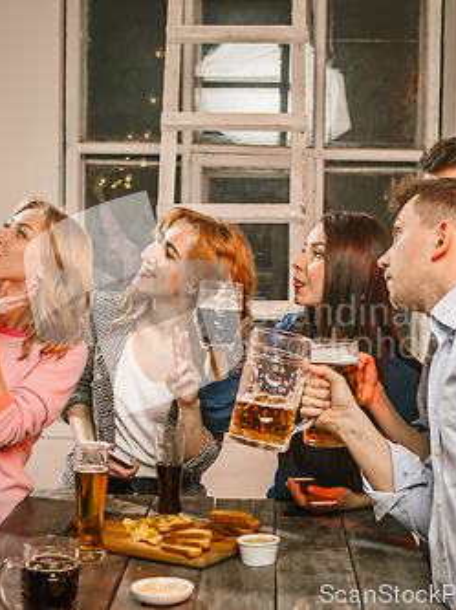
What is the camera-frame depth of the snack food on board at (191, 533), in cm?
150.1
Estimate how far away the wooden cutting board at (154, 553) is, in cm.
142.9
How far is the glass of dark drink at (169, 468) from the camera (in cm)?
167.2
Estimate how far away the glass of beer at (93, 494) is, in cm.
149.4
